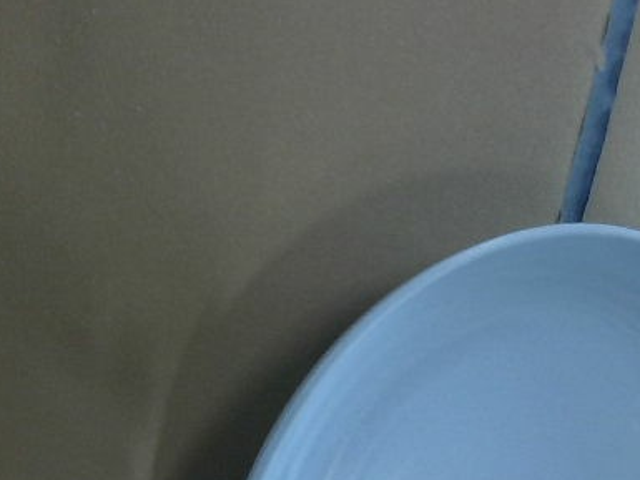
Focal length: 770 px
Q1. Quick sanity check: the surface at (625, 170) more than 110 mm out from the camera?
A1. yes

Q2. Measure the surface at (170, 304) to the surface at (225, 9), straight line. (Unit: mm)
A2. 73 mm

Q3. Range to the surface at (152, 175) (mm)?
A3. 186 mm

